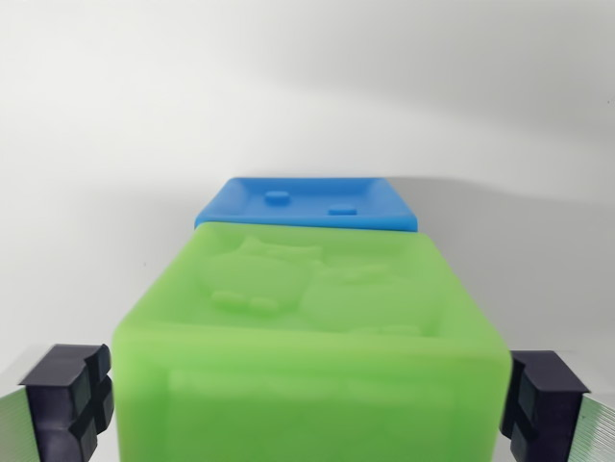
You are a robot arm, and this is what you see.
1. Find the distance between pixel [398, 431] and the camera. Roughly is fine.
I'd estimate 7cm.
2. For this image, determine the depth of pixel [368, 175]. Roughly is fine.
Looks like 17cm.
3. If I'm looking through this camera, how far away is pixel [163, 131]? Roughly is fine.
Estimated at 16cm.
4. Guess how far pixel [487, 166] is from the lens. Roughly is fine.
About 16cm from the camera.
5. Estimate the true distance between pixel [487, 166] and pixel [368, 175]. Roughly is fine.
About 4cm, straight-line.
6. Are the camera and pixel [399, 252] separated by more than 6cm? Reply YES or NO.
YES
